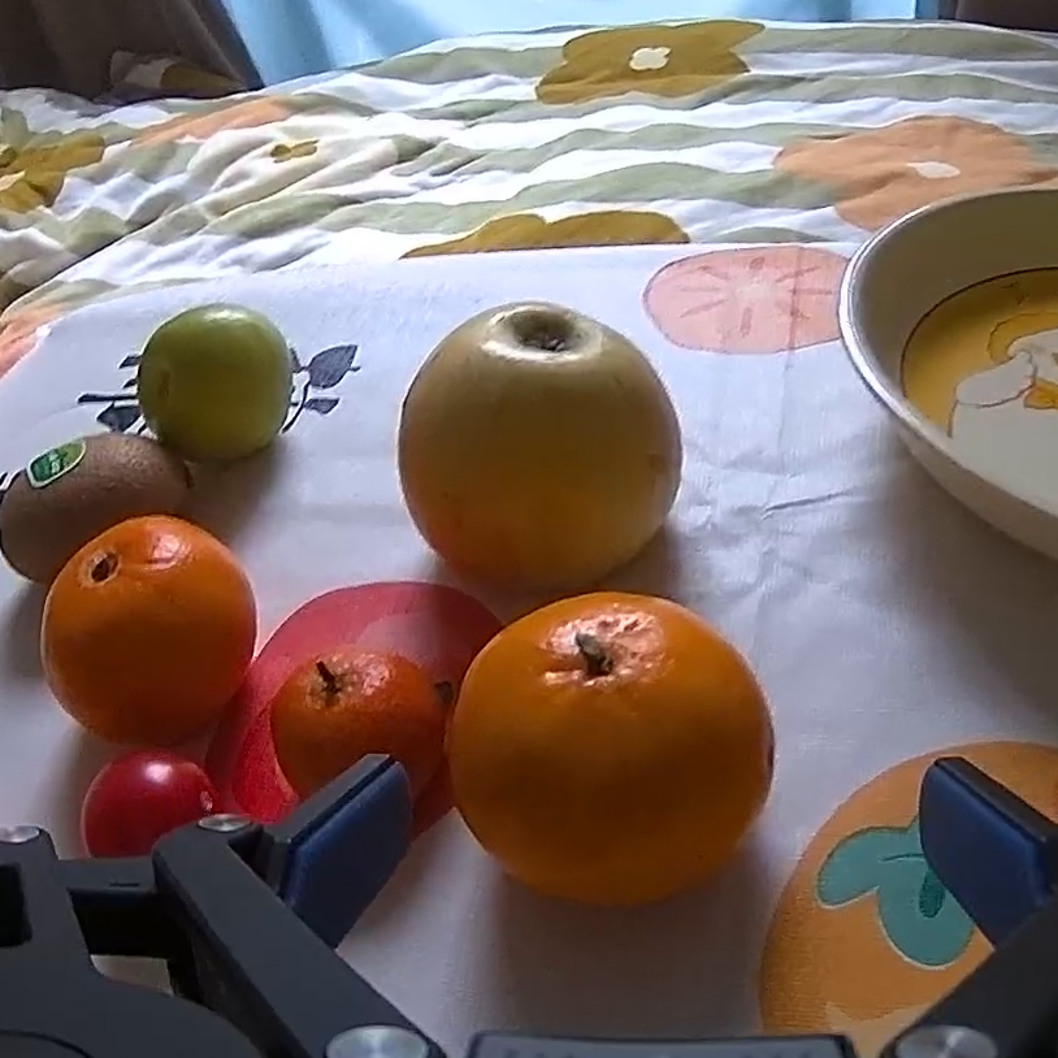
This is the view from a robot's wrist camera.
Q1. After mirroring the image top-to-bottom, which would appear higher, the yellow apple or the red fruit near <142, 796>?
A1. the red fruit

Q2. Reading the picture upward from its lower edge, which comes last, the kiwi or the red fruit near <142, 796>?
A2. the kiwi

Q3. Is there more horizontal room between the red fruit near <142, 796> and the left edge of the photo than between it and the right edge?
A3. no

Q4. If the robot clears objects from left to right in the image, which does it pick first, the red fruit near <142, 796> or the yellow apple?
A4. the red fruit

